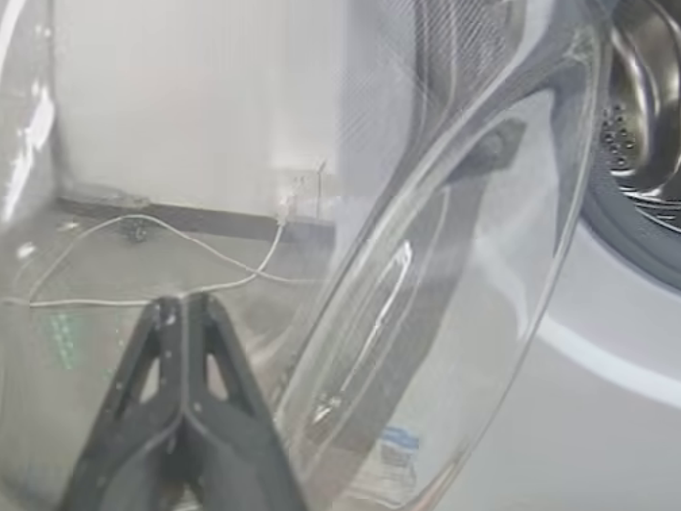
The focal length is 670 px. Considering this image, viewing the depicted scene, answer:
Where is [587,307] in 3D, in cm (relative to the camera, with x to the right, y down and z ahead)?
(18.3, 4.0, 55.0)

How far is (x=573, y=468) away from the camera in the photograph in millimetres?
604

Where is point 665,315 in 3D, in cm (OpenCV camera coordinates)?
(23.4, 4.5, 54.0)

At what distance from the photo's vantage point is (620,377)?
0.556 m

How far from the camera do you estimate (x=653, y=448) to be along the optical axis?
0.575 metres

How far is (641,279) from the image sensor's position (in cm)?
53.1

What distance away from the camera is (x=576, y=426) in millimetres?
581

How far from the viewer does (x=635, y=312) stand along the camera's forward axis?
544 millimetres

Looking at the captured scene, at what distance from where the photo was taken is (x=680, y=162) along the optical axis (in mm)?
859

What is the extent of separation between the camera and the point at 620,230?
518mm

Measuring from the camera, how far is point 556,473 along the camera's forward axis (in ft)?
2.005

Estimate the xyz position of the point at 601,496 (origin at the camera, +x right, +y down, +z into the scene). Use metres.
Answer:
(0.219, 0.207, 0.612)
